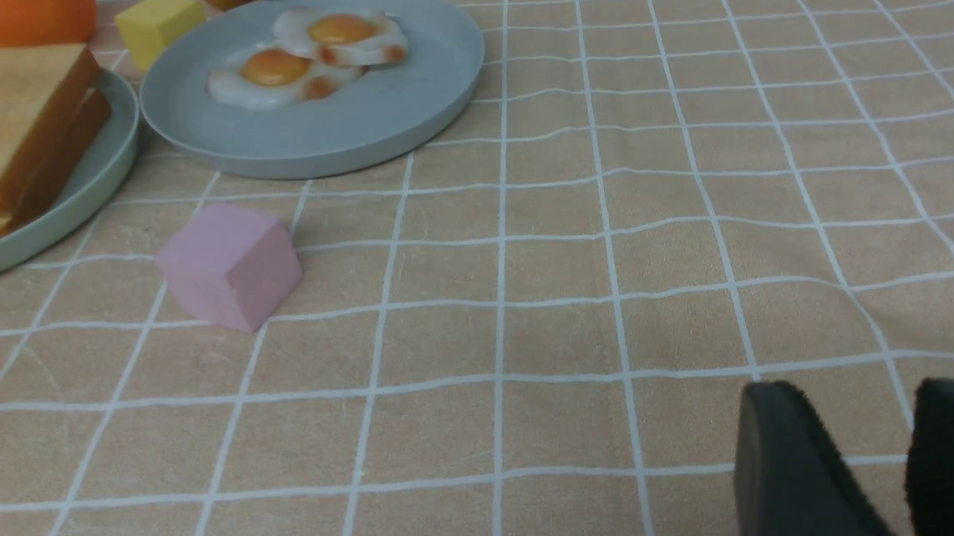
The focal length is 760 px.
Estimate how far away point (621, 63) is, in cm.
44.8
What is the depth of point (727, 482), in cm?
25.1
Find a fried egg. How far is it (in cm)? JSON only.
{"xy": [343, 38], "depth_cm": 45.0}
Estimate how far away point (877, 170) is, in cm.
36.6
